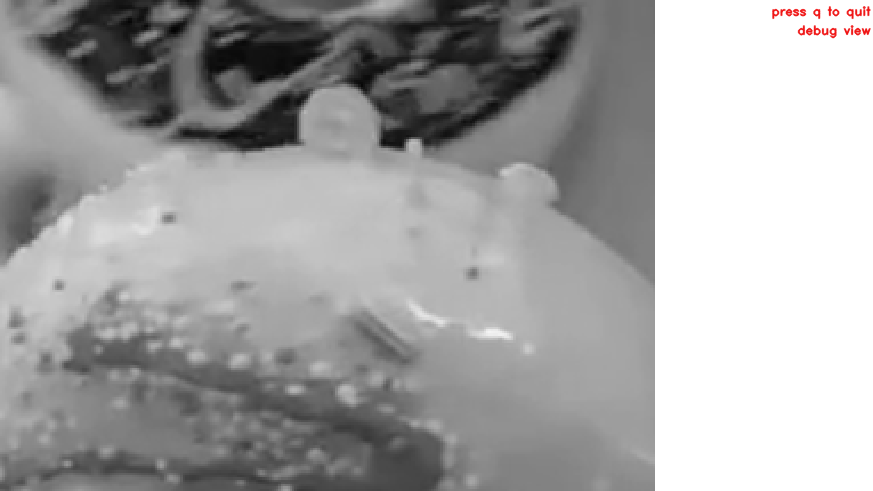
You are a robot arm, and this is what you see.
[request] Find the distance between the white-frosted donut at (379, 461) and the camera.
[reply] 82 millimeters
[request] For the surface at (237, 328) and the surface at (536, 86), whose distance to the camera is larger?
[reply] The surface at (536, 86)
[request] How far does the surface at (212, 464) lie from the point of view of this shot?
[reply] 88 millimeters
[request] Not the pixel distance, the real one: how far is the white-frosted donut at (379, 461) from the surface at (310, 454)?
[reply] 6 millimeters
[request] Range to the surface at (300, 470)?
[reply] 85 millimeters
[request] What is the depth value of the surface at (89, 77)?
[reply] 129 millimeters
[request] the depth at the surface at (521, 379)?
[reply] 79 millimeters
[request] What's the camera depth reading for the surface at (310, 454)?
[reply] 84 millimeters
